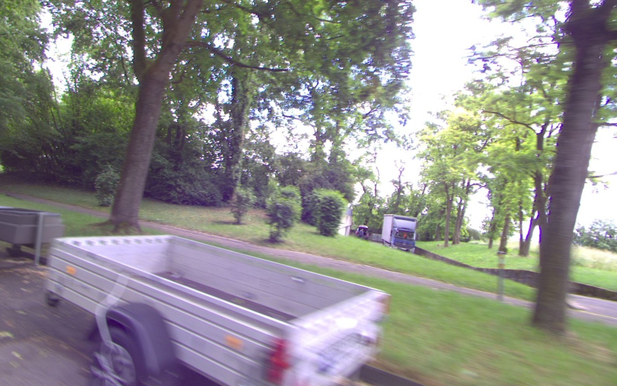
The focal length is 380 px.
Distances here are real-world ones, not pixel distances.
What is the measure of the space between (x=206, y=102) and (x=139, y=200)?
23.5ft

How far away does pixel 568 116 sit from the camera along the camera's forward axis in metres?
5.02

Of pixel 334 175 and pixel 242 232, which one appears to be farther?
pixel 334 175

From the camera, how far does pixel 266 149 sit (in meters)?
22.6

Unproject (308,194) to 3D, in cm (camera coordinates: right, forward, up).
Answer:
(-2, 2150, -9)

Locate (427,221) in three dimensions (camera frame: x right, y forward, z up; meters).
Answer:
(17.33, 56.50, -4.03)

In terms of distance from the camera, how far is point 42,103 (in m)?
18.2

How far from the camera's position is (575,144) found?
193 inches

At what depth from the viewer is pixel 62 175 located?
882 inches

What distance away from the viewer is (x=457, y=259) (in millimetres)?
29854

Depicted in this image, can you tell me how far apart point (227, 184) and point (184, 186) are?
7.47ft

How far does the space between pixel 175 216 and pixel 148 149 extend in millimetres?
8178

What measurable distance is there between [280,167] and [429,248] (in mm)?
24896

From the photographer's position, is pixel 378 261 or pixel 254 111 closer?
pixel 378 261

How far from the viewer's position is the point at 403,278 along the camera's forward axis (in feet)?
29.7

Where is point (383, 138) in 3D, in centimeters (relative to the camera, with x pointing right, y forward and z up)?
(517, 2693, 361)

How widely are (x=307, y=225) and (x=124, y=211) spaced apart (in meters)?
12.4

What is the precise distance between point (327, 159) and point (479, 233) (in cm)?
4399

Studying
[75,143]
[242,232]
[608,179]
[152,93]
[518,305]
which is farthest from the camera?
[608,179]

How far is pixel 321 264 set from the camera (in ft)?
31.3

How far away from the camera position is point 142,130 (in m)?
8.40

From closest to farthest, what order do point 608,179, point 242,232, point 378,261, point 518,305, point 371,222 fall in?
point 518,305
point 378,261
point 242,232
point 608,179
point 371,222

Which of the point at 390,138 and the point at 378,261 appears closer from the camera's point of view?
the point at 378,261
